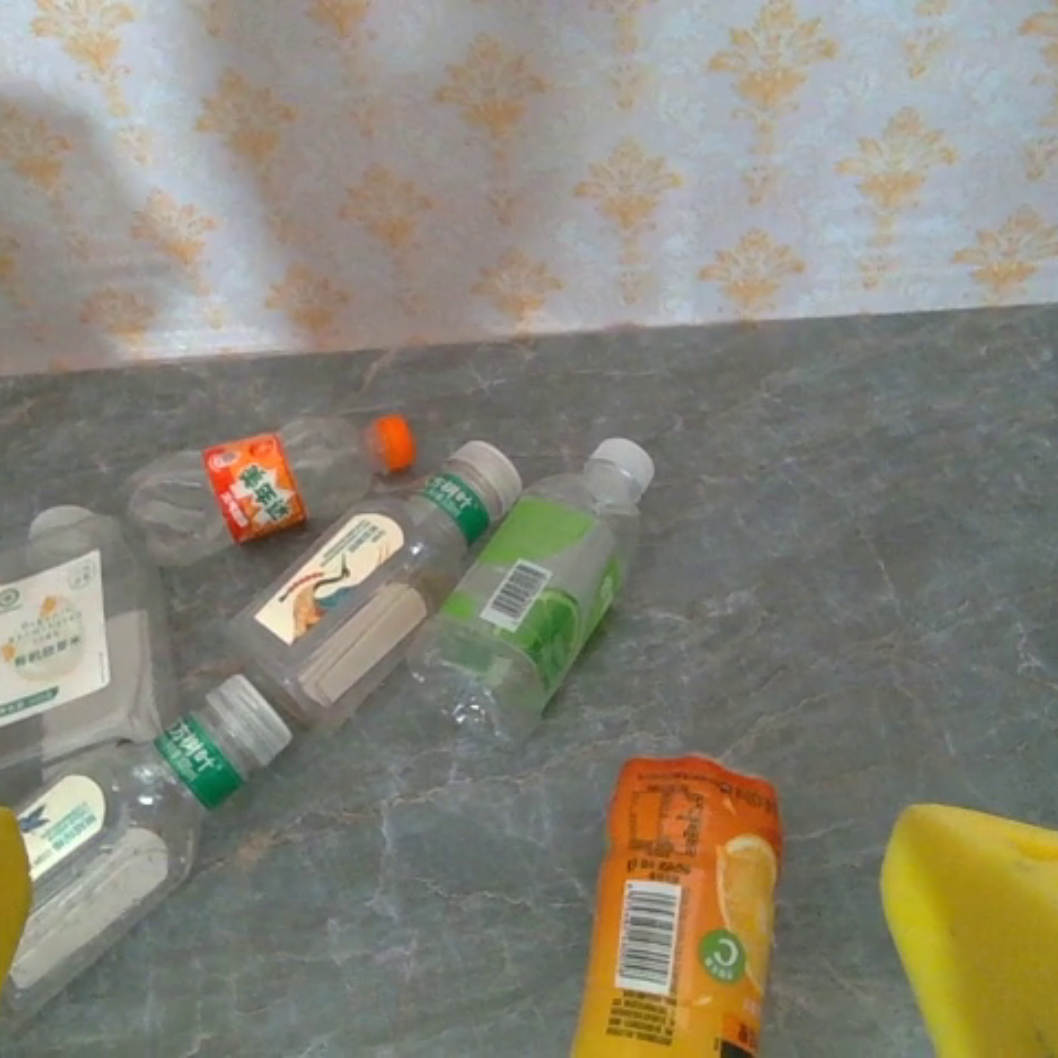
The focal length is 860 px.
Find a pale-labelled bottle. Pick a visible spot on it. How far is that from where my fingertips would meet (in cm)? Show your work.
Where the fingertips would meet: pixel (455, 845), depth ~ 9.3 cm
Pale-labelled bottle: pixel (366, 598), depth ~ 38.2 cm
Ahead = object depth - fingertip depth = 38.2 - 9.3 = 28.9 cm
Right of the fingertips ~ -3.8 cm
Down from the fingertips ~ -0.1 cm
Straight-line distance = sqrt(ahead**2 + right**2 + down**2) = sqrt(28.9**2 + (-3.8)**2 + (-0.1)**2) = 29.1 cm
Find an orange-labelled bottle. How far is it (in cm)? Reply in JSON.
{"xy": [675, 904], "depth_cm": 27.7}
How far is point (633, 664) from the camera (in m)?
0.403
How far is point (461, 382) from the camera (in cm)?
55.4
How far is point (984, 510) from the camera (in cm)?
42.3
